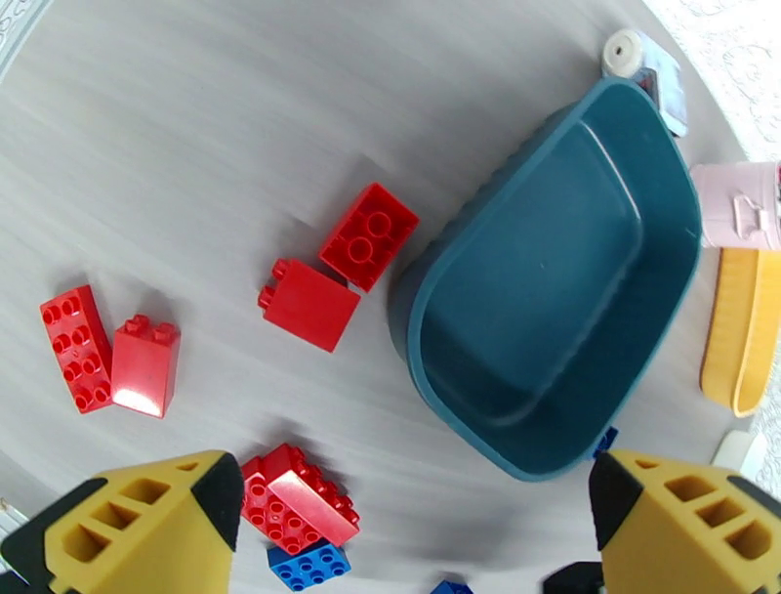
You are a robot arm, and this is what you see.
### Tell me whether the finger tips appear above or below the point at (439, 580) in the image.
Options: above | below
above

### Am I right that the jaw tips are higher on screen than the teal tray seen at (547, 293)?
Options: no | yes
no

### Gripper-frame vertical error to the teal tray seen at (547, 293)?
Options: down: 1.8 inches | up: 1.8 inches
down: 1.8 inches

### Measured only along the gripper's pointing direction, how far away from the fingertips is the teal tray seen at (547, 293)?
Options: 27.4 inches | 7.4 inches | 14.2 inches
7.4 inches

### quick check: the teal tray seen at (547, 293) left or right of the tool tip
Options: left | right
right

